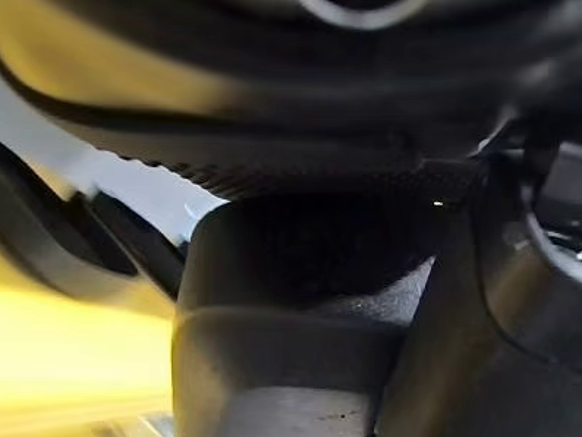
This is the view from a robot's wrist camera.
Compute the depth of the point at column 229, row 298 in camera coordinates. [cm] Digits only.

8.8

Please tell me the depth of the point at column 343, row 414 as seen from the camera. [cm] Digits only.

8.7

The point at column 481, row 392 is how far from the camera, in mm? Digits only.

59

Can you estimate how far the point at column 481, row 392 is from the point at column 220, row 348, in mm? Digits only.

52

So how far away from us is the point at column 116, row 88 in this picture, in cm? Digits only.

6.4

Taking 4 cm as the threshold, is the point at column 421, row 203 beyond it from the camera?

Yes

